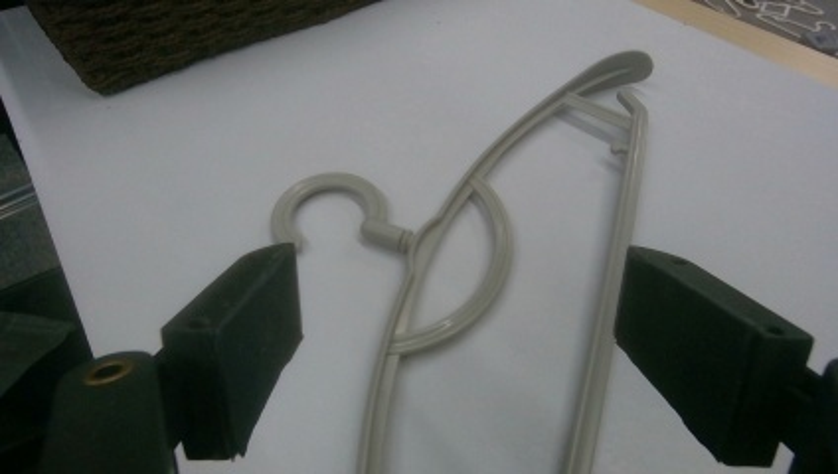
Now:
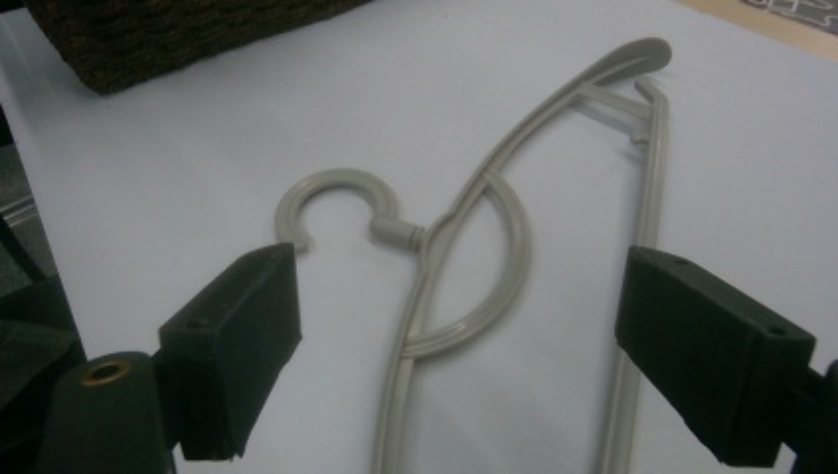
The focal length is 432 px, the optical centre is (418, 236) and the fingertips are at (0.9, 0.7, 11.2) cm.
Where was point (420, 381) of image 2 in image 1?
[405, 377]
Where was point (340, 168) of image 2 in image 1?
[334, 172]
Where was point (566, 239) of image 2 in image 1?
[546, 244]
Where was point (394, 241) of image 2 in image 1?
[383, 244]
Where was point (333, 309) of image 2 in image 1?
[324, 307]
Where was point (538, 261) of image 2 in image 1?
[519, 263]
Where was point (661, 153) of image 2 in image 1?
[638, 162]
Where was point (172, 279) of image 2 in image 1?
[172, 275]
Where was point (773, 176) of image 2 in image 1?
[744, 187]
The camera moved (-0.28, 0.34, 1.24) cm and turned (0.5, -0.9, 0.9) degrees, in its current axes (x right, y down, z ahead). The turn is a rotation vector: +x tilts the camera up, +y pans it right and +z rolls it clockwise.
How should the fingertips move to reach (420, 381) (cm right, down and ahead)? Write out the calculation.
Match in image 1: (405, 377)
Lens distortion: small
With the camera's turn undone = (405, 377) rotated by (-0.5, 0.9, -0.9) degrees = (414, 381)
Shift in x = 414 − 420 = -6 px, too small to triangulate
Depth ≈ 18.3 cm
Right of the camera = (x − centre x) × depth ÷ focal length = (420 − 418) × 18.3 ÷ 432 = 0.1 cm
Down from the camera = (y − centre y) × depth ÷ focal length = (381 − 236) × 18.3 ÷ 432 = 6.1 cm
From the fingertips = (right, down, depth) − fingertips = (0.1, 6.1, 18.3) − (0.9, 0.7, 11.2) = (-0.8, 5.4, 7.1) cm
If I closed now, would that point be between the fingertips? no
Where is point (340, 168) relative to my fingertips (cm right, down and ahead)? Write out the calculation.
Match in image 1: (334, 172)
Lens distortion: small
With the camera's turn undone = (334, 172) rotated by (-0.5, 0.9, -0.9) degrees = (340, 177)
Shift in y = 177 − 168 = 9 px, too small to triangulate
Depth ≈ 26.2 cm
Right of the camera = (x − centre x) × depth ÷ focal length = (340 − 418) × 26.2 ÷ 432 = -4.7 cm
Down from the camera = (y − centre y) × depth ÷ focal length = (168 − 236) × 26.2 ÷ 432 = -4.1 cm
From the fingertips = (right, down, depth) − fingertips = (-4.7, -4.1, 26.2) − (0.9, 0.7, 11.2) = (-5.6, -4.8, 15.0) cm
If I closed now, would that point be between the fingertips? no
